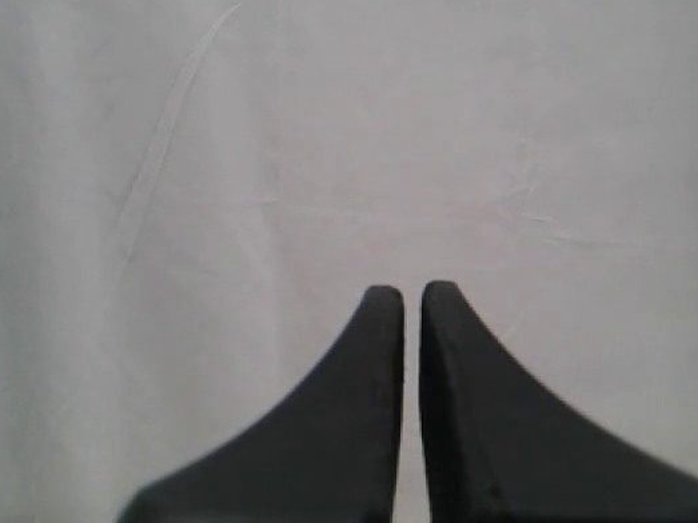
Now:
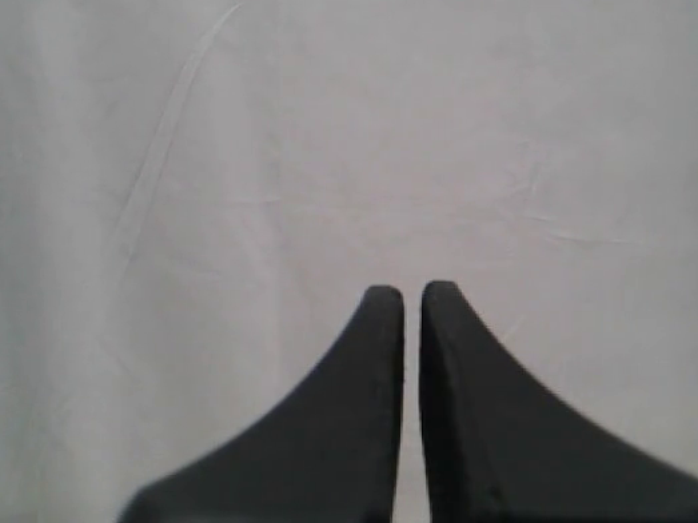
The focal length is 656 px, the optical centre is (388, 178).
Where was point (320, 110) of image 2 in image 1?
[319, 110]
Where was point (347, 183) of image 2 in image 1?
[346, 184]
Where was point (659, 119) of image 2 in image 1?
[658, 120]
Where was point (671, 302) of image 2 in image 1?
[670, 302]
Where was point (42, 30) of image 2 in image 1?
[40, 30]
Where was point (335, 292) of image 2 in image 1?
[334, 293]
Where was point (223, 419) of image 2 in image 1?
[222, 420]
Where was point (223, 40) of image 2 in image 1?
[221, 41]
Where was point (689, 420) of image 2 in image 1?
[687, 421]
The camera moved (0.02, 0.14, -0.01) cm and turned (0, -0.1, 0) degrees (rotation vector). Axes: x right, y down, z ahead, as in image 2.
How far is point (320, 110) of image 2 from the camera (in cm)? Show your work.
Same point in image 1: (319, 110)
Lens distortion: small
With the camera's turn undone = (319, 110) rotated by (0, 0.1, 0) degrees = (320, 110)
Shift in x = 320 - 320 = 0 px, too small to triangulate
Depth by eye: about 71.4 cm
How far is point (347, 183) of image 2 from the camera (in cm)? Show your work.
Same point in image 1: (346, 184)
Lens distortion: small
With the camera's turn undone = (346, 184) rotated by (0, 0.1, 0) degrees = (347, 184)
Shift in y = 184 - 183 = 1 px, too small to triangulate
Depth by eye: about 71.4 cm
